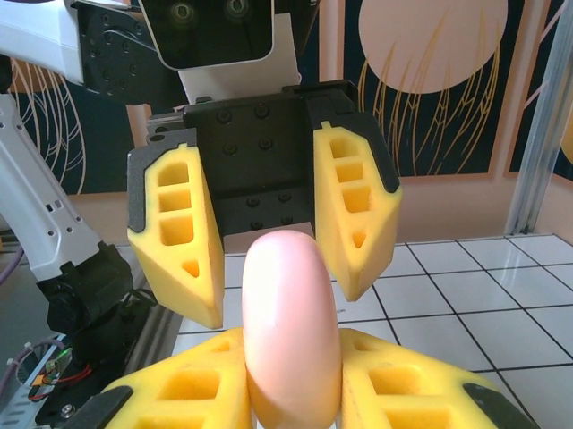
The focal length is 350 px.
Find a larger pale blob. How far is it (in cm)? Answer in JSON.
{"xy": [424, 46], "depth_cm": 61.9}
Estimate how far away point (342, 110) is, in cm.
15.2
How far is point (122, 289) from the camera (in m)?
0.416
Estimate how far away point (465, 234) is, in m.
0.778
